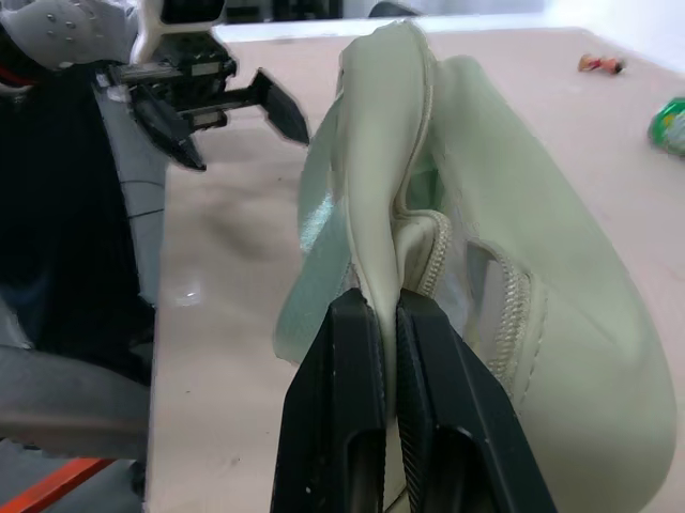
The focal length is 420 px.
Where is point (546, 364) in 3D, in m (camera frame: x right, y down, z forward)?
(0.045, 0.023, 0.090)

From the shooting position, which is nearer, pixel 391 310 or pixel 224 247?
pixel 391 310

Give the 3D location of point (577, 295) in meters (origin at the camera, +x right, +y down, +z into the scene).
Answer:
(0.058, 0.010, 0.103)

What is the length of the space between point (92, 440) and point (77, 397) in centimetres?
6.0

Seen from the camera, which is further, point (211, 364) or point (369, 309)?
point (211, 364)

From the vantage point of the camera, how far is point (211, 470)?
21.4 centimetres

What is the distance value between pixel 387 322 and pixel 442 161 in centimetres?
6.7

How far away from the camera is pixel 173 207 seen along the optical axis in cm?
36.4

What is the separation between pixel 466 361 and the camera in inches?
2.72

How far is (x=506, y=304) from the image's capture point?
0.320 feet

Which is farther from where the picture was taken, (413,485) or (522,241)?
(522,241)

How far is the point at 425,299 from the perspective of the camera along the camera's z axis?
0.276 ft

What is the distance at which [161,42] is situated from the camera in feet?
0.932

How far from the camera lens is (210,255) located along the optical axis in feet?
1.067

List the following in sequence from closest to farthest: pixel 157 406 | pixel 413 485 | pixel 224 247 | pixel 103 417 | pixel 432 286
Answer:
pixel 413 485, pixel 432 286, pixel 157 406, pixel 224 247, pixel 103 417

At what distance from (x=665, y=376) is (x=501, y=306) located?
44mm

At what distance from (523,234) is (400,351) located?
0.194ft

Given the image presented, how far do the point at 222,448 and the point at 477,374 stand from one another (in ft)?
0.638

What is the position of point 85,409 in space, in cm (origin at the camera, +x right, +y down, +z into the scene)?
(-26.3, 15.9, 43.4)

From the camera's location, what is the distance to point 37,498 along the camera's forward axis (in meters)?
0.727

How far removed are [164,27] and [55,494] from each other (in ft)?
2.718

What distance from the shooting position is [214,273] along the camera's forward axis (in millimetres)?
312

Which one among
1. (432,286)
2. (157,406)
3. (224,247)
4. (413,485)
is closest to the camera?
(413,485)
